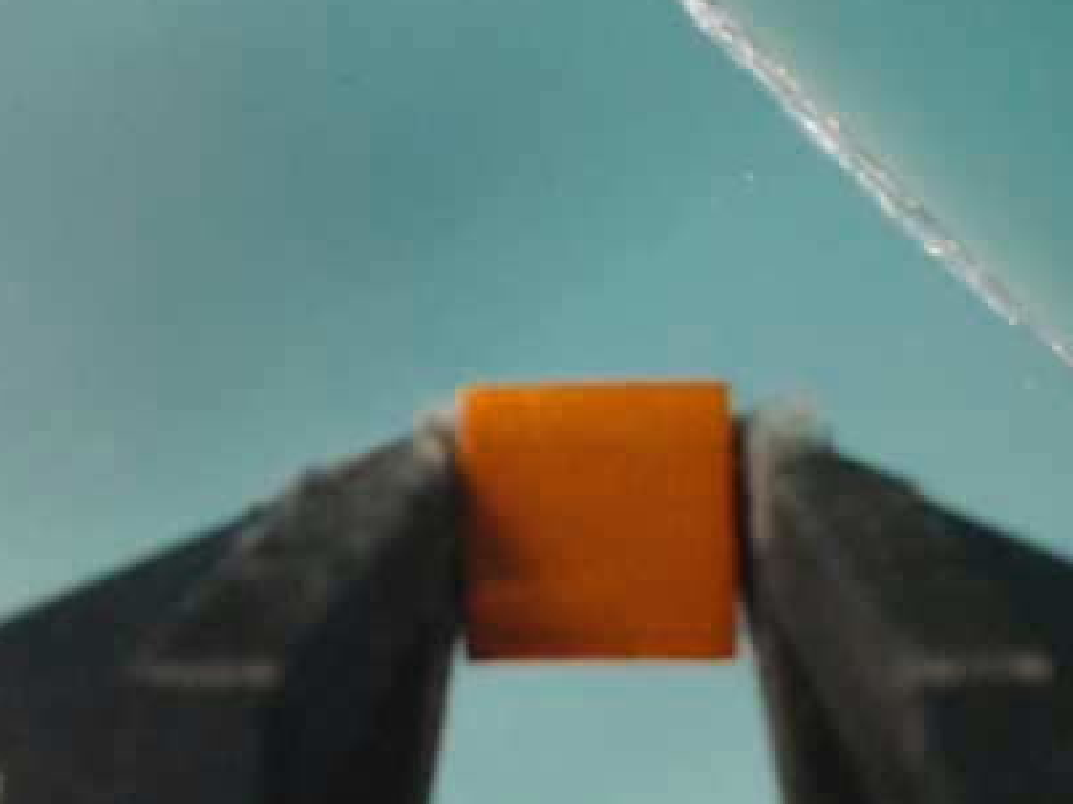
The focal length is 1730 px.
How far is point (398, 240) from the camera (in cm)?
31.1
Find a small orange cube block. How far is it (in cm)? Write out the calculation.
Position in the image: (600, 485)
Endpoints: (595, 383), (600, 655)
Size in pixels = sqrt((600 - 595)^2 + (655 - 383)^2) = 272 px
Real size: about 2.2 cm
Depth = focal length * real size / size in pixels = 1730 * 2.2 / 272 = 14.0 cm
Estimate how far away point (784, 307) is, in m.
0.31
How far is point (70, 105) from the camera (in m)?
0.32
